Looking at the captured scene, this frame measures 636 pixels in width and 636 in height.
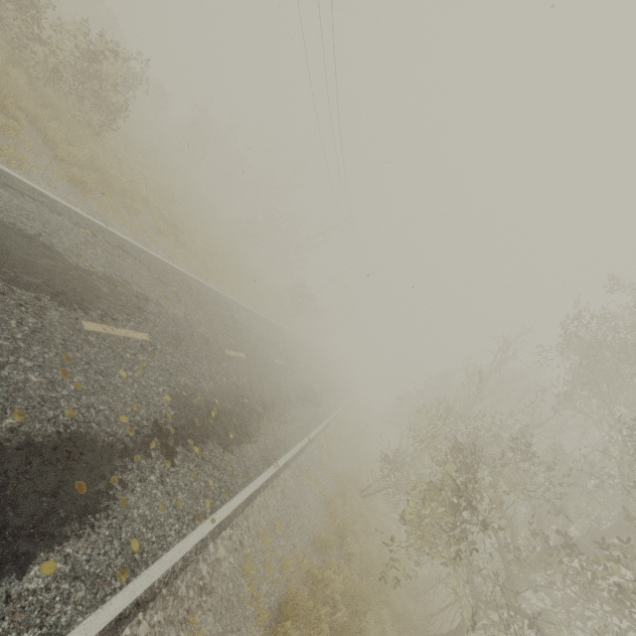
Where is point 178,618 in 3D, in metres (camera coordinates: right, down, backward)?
(-1.71, 3.69, -3.90)

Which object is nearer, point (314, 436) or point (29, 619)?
point (29, 619)

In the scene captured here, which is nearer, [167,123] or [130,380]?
[130,380]

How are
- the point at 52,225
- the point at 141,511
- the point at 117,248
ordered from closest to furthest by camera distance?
1. the point at 141,511
2. the point at 52,225
3. the point at 117,248

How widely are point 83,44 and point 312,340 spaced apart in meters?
31.4

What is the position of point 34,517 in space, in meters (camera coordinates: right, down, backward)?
(-2.70, 1.90, -3.03)

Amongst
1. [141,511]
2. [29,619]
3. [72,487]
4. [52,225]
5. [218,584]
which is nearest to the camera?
[29,619]

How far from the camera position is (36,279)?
15.6ft

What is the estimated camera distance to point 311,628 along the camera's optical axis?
5887 millimetres

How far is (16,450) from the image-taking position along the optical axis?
3201 mm

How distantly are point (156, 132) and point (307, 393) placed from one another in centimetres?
2413

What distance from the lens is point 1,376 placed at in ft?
11.4

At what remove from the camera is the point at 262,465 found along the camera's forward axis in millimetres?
7824

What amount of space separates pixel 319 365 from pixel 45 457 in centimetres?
2502

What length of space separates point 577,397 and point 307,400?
11224 mm

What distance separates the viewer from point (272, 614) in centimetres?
523

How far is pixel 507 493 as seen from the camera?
7953 mm

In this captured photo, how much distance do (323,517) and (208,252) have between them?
13055mm

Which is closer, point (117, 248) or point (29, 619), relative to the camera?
point (29, 619)

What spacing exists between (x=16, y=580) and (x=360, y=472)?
16.7 m

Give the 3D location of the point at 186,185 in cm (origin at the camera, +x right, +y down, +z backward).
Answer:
(-941, -948, -2273)

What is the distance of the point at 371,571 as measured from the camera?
31.2ft

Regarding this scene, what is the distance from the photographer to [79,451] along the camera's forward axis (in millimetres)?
3785
